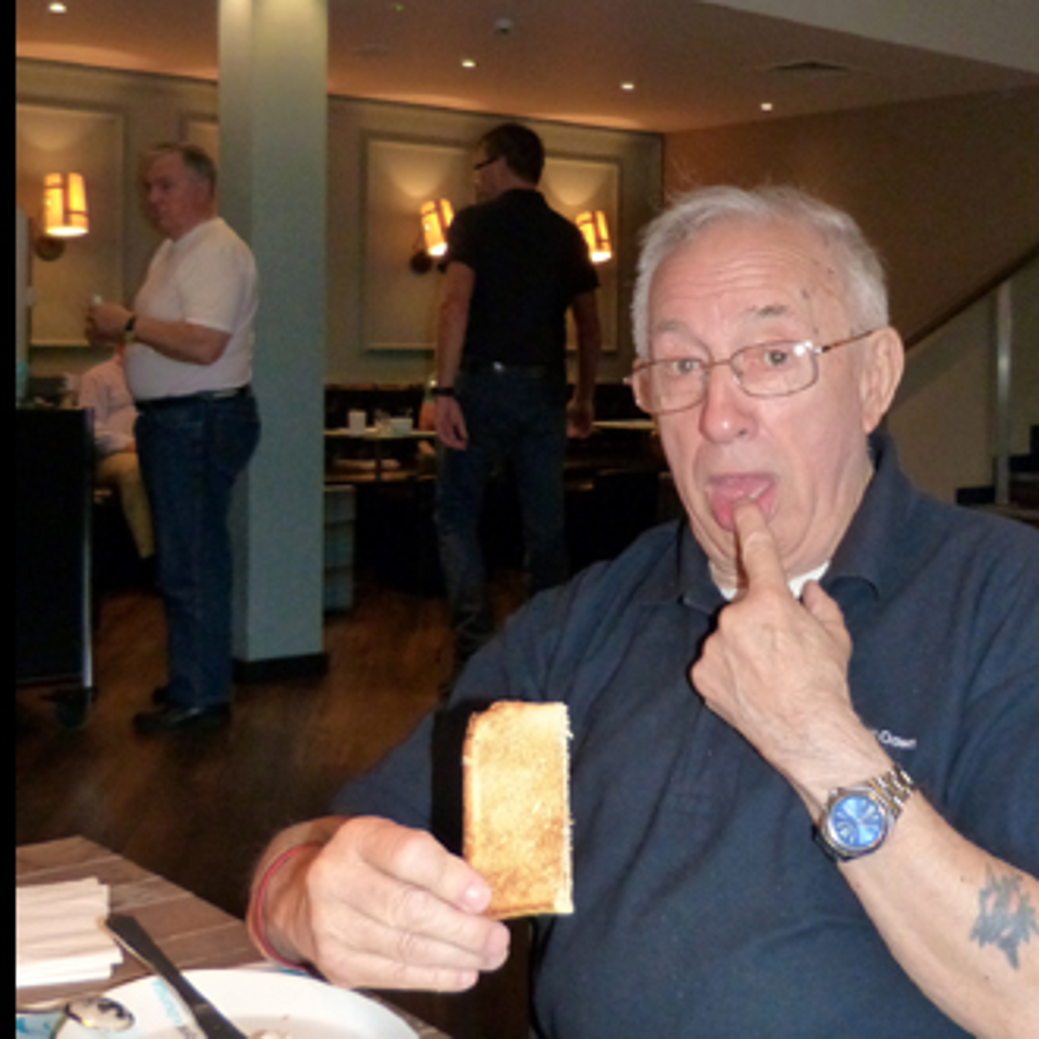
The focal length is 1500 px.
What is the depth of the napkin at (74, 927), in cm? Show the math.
Edges: (68, 880), (68, 984)
Real span ≈ 9.4 cm
Apparent span = 984 - 880 = 104 px
Depth = focal length * real span / apparent span = 1500 * 9.4 / 104 = 135.6 cm
